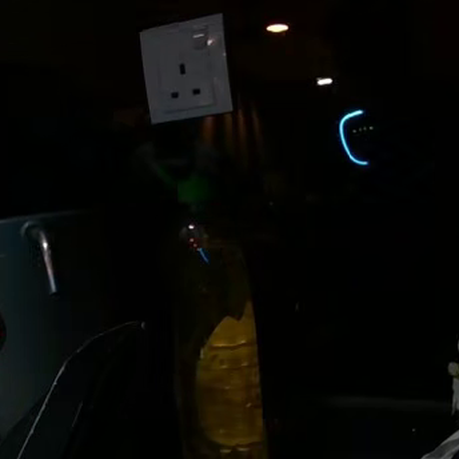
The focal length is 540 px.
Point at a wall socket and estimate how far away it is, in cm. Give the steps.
Pixel: (186, 67)
Endpoints: (180, 23), (193, 116)
Size in pixels = sqrt((193 - 180)**2 + (116 - 23)**2) = 94 px
True size ~ 7.9 cm
Distance from the camera = focal length * true size / size in pixels = 540 * 7.9 / 94 = 45.4 cm
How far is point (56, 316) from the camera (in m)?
0.421
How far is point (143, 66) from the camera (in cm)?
48.2
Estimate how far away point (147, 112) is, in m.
0.490
